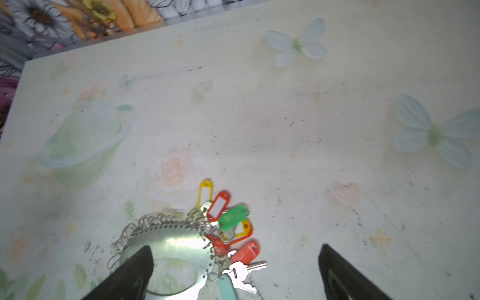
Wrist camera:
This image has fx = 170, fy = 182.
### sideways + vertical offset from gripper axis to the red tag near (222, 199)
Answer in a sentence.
The in-plane displacement from the gripper axis to the red tag near (222, 199) amounts to 1.8 cm to the left and 9.3 cm down.

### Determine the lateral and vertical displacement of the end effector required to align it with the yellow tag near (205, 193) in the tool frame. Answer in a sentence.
Aligning the claw with the yellow tag near (205, 193) in the gripper frame takes 4.7 cm to the left and 9.1 cm down.

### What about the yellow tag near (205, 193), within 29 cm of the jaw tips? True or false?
True.

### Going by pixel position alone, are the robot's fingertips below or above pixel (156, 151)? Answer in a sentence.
The robot's fingertips appear below pixel (156, 151) in the photo.

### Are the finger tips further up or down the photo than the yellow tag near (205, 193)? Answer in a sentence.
In the photo, the finger tips appear further down.

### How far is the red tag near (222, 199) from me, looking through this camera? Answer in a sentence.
It's about 27.7 cm away.

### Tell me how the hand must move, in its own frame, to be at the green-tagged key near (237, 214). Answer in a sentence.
The gripper should go 0.6 cm to the right, 10.2 cm down and 13.5 cm forward.

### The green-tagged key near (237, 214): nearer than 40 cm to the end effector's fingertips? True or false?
True.

